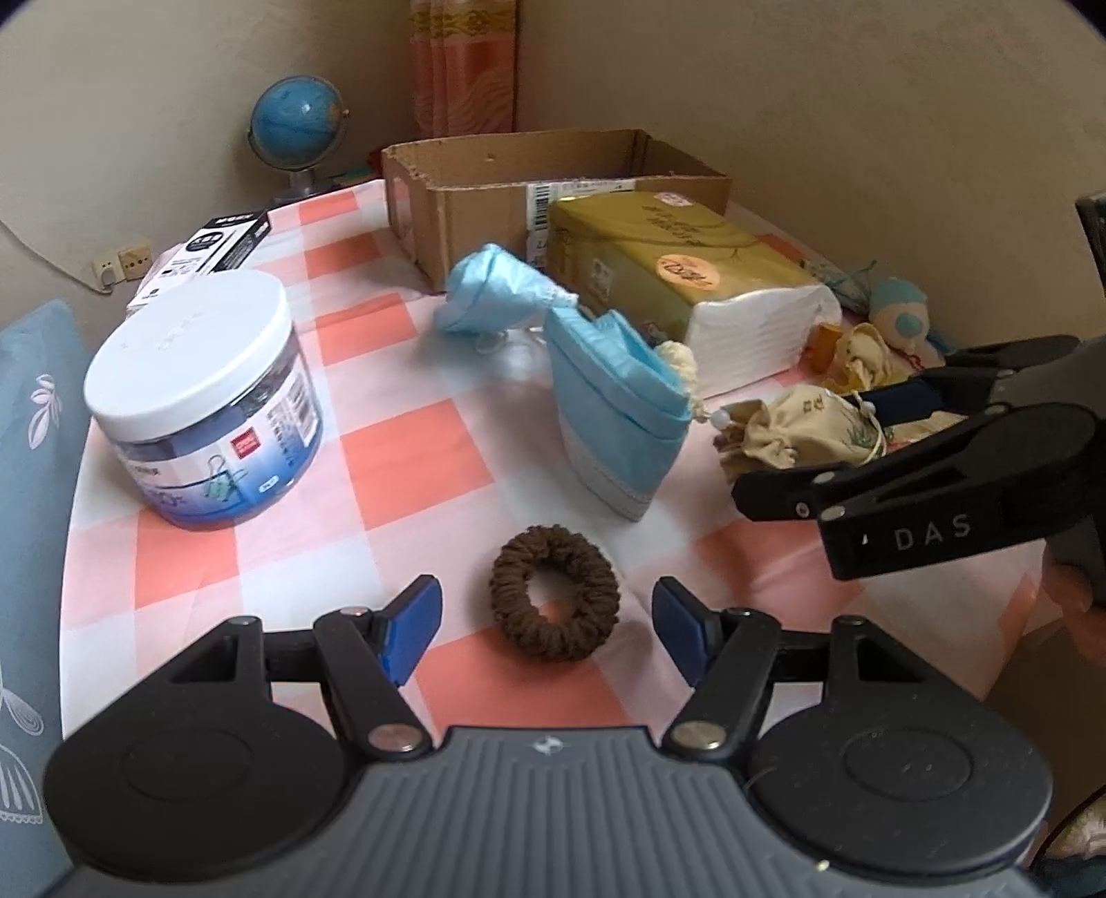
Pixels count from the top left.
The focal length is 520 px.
| depth at the brown hair scrunchie at (595, 594) | 6.3 inches. |
| the brown hair scrunchie at (595, 594) width, estimated | 1.6 inches. |
| farther from camera (the white-lidded jar at (201, 387) vs the pouch at (795, 428)) | The pouch. |
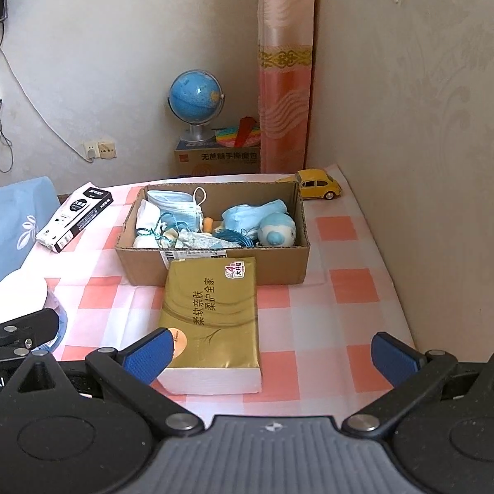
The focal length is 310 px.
| depth at the blue plush toy at (278, 232) | 13.9 inches. |
| the blue plush toy at (278, 232) width, estimated | 1.7 inches. |
| farther from camera (the cardboard box at (277, 267) vs the yellow toy car at (319, 184)) | The yellow toy car. |
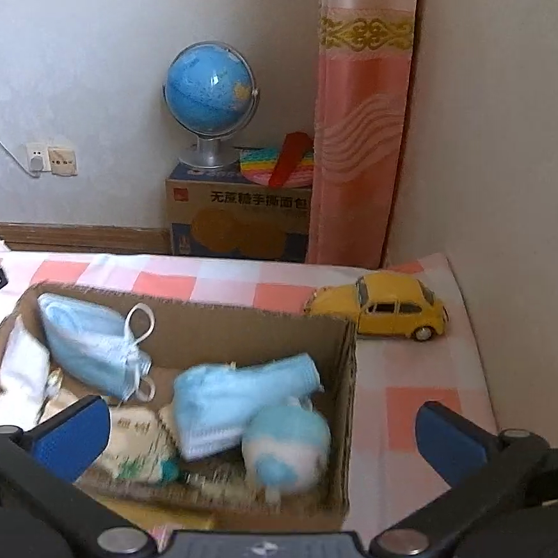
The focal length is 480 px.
| depth at the open cardboard box at (345, 378) | 10.8 inches. |
| the blue-and-white plush toy at (288, 448) width, estimated | 1.8 inches. |
| farther from camera (the yellow toy car at (384, 308) vs the blue-and-white plush toy at (288, 448)) | The yellow toy car. |
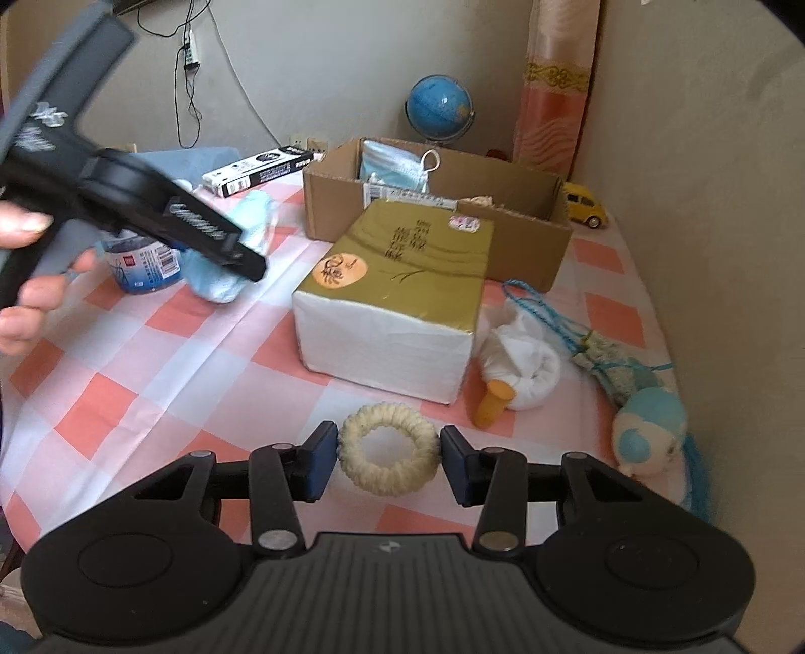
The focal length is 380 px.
| depth at the orange tube at (490, 405) | 7.4 inches. |
| the gold tissue pack at (393, 301) width, estimated | 3.6 inches. |
| farther from camera (the blue plush doll at (649, 428) vs the box at (533, 247)) | The box. |
